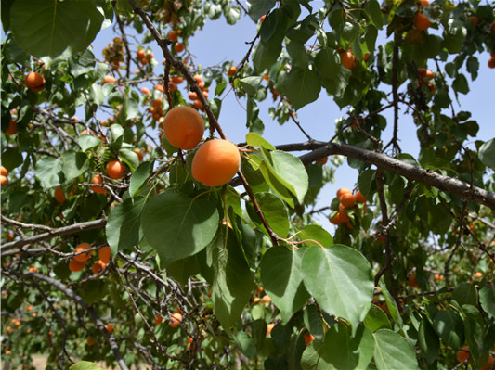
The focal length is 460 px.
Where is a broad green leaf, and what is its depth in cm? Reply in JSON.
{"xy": [231, 282], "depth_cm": 39.9}
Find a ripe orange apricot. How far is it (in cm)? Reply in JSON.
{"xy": [215, 162], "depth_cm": 38.1}
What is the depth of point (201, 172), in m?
0.385
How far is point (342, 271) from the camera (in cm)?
37.8
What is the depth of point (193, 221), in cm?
37.8
